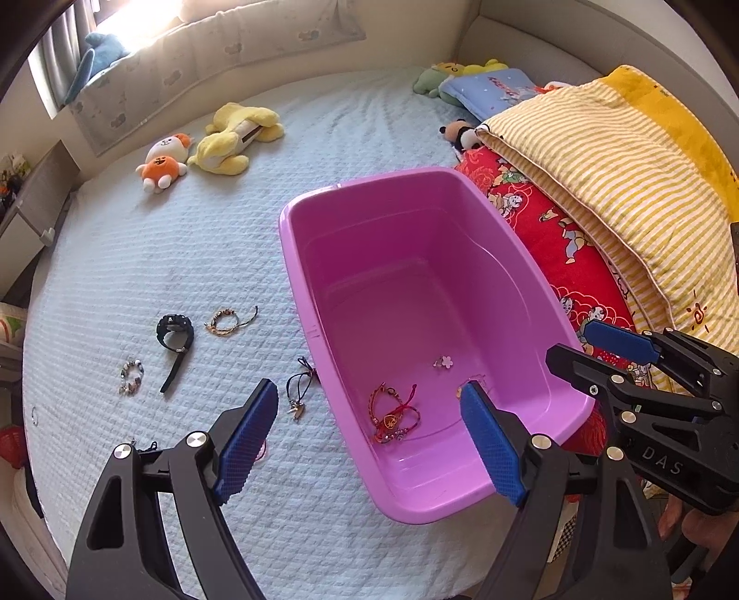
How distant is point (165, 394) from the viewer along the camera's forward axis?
0.36 metres

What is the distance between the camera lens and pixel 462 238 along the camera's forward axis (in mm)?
378

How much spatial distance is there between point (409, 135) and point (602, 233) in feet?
1.93

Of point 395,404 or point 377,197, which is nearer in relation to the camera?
point 377,197

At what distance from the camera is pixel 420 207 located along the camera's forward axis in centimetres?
38.0

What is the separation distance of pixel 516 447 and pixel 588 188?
1.014 feet

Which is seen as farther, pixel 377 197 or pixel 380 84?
pixel 380 84

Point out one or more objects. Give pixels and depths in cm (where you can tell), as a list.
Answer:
- braided bracelet (229, 320)
- red printed pillow (554, 240): 29.8 cm
- small white flower charm (445, 361): 41.2 cm
- dark cord necklace (299, 390)
- black watch (174, 337): 40.8 cm
- pink plastic tub (333, 333)

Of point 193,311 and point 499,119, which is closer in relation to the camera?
point 499,119

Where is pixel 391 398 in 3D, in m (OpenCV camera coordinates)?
(0.031, 0.127, 0.390)

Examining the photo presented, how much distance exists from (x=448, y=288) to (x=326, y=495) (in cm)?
37.2

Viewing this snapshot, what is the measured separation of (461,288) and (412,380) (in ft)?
0.53

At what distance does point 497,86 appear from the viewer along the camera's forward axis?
1.847 feet

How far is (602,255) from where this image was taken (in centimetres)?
25.2

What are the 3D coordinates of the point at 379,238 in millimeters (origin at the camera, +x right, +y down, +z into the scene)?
(15, -104, 411)

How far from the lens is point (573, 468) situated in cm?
6.3

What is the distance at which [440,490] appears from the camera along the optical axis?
208 millimetres

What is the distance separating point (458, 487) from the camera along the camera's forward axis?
20.1 cm
